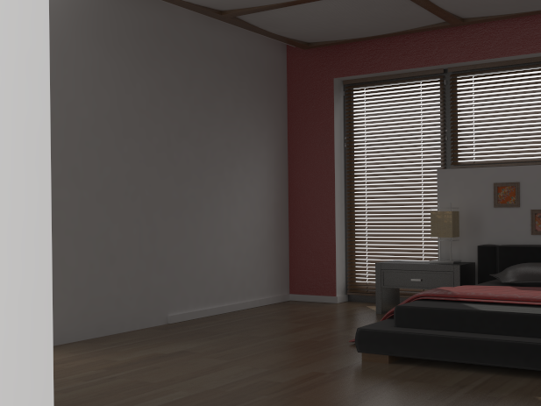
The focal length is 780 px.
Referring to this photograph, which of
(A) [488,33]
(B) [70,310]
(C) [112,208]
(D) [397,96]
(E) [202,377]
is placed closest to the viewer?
(E) [202,377]

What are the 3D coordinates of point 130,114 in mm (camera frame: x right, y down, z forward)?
(-1023, -646, 5617)

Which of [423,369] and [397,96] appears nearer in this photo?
[423,369]

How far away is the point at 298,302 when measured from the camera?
7.43 meters

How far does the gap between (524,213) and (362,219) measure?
1.54 metres

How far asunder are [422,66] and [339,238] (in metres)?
1.73

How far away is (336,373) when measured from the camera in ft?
13.5

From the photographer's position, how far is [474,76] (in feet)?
22.6

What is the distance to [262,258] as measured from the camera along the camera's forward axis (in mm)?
7166

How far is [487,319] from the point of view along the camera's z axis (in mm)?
4223

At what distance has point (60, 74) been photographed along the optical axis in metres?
5.02

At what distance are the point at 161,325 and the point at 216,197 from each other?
4.12ft

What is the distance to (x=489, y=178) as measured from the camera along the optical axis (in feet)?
21.4

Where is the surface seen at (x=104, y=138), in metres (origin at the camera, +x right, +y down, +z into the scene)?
(-1.16, -0.46, 5.38)

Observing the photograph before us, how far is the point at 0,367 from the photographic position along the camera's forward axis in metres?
0.54

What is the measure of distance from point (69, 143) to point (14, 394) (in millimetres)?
4713

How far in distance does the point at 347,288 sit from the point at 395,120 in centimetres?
162

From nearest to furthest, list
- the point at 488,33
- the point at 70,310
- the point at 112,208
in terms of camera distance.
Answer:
the point at 70,310 → the point at 112,208 → the point at 488,33

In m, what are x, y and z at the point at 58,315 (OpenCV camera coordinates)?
(-1.38, 0.73, 4.97)

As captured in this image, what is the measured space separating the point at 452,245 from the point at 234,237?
184 centimetres

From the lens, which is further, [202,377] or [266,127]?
[266,127]

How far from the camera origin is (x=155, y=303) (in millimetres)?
5824

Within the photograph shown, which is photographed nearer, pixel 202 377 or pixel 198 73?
pixel 202 377
